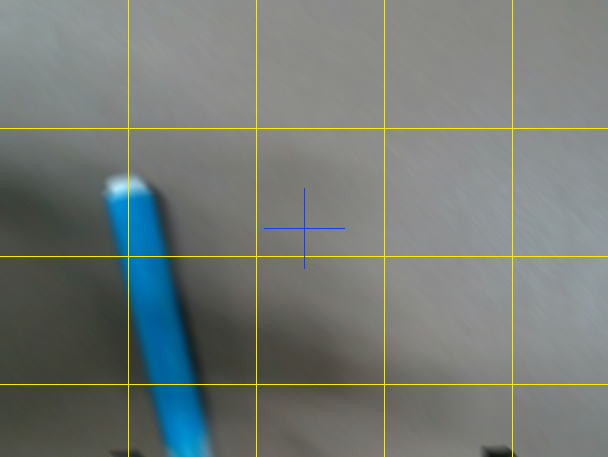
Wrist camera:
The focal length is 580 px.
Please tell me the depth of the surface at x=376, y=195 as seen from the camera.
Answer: 20.7cm
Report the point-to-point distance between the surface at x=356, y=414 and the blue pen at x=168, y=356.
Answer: 7.1cm
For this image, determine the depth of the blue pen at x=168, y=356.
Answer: 20.5cm
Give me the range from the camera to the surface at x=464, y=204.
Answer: 20.5cm
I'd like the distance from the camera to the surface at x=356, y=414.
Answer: 21.1cm
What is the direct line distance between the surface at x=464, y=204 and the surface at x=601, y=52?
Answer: 7.2cm
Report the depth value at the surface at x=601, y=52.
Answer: 19.8cm
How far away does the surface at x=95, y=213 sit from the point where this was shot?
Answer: 21.6cm
